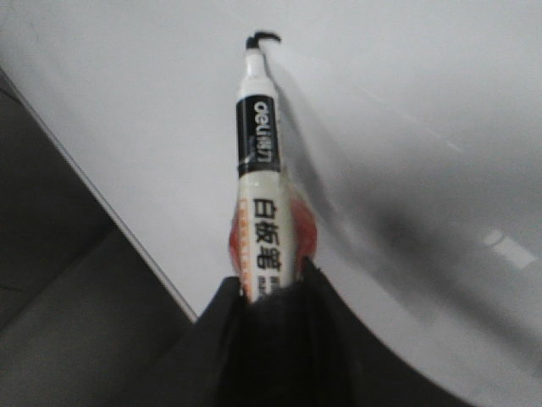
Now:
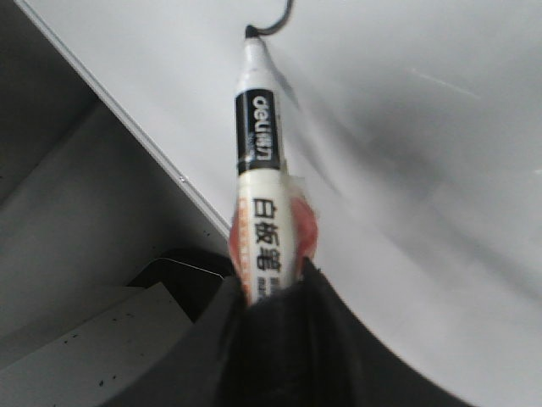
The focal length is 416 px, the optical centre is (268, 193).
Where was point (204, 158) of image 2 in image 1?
hidden
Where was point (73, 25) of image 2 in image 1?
[118, 197]
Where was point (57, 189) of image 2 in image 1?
[69, 305]
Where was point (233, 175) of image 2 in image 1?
hidden
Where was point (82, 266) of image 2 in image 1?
[85, 388]
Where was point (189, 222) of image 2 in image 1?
hidden
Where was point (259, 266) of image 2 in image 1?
moved
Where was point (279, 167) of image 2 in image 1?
moved
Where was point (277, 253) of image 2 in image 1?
moved
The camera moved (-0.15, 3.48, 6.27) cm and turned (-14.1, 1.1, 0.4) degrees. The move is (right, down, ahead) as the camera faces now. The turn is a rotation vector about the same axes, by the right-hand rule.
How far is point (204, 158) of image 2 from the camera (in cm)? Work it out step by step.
Same point in image 1: hidden, so can't triangulate
Depth by eye ≈ 26.4 cm
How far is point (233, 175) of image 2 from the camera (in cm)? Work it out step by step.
Same point in image 1: hidden, so can't triangulate
Depth by eye ≈ 24.7 cm
